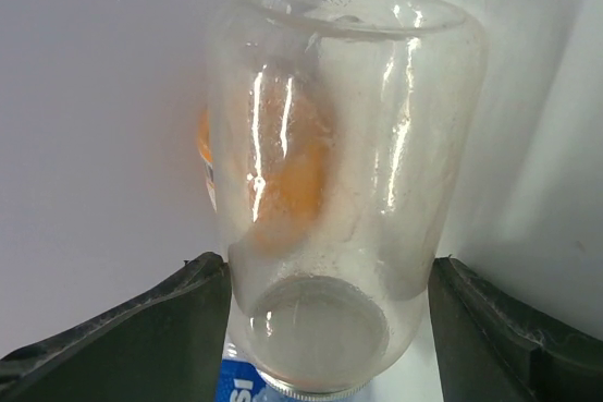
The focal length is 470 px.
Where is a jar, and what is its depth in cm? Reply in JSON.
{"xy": [345, 59], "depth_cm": 10.3}
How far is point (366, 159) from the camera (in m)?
0.115
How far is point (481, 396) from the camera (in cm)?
9.6
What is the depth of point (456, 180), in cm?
14.7
